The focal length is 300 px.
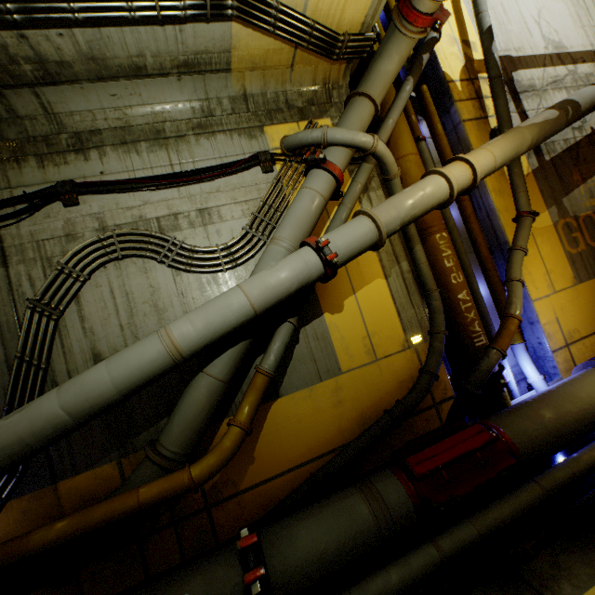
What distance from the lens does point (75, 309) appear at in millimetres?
4160

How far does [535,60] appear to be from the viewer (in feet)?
23.5

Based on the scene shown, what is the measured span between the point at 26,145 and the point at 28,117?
40 centimetres

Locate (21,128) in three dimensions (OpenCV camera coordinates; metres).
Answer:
(-4.02, -2.46, 4.34)

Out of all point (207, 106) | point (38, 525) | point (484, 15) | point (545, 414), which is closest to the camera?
point (38, 525)

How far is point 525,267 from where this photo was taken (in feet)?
20.0

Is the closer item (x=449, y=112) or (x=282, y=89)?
(x=282, y=89)

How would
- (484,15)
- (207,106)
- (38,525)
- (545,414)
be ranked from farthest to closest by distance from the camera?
(484,15), (207,106), (545,414), (38,525)

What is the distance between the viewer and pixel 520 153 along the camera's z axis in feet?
16.5

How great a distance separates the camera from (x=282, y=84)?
5.27 metres

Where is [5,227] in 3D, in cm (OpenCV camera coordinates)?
(-403, -97, 410)

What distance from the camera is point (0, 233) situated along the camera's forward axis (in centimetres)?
410

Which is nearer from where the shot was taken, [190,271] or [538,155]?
[190,271]

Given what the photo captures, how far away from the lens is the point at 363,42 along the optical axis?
16.2 ft

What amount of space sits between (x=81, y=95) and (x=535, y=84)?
945cm

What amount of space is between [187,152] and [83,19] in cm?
179

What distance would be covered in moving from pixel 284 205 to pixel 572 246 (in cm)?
637

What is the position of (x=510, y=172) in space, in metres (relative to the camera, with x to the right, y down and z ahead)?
(4.29, -2.52, 5.98)

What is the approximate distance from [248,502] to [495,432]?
3.59 m

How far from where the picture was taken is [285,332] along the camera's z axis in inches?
163

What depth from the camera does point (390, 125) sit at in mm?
5387

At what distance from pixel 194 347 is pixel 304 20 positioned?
477 cm
